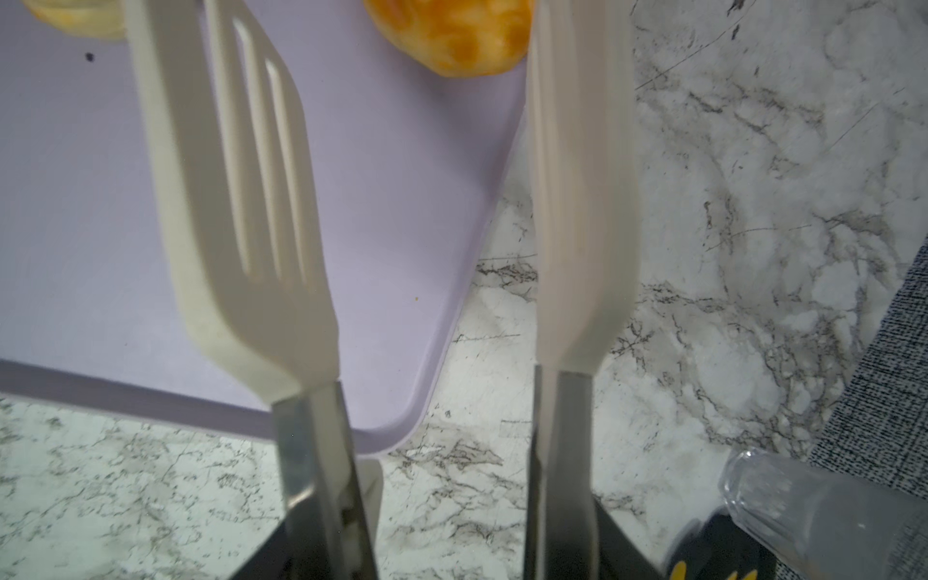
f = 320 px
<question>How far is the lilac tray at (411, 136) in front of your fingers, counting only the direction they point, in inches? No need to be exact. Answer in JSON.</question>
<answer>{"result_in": 5}</answer>
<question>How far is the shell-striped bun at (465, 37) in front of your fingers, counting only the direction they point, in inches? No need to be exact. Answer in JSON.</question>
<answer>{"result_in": 5}</answer>
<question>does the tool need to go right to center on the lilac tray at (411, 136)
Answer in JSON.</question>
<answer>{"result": false}</answer>
